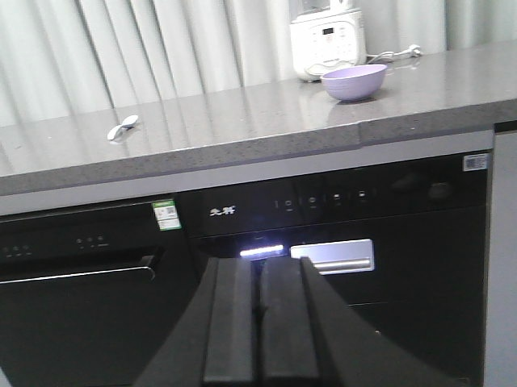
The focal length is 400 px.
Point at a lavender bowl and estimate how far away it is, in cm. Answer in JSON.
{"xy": [352, 84], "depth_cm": 79.2}
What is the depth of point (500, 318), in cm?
82.6
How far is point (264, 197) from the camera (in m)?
0.79
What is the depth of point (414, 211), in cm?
76.4
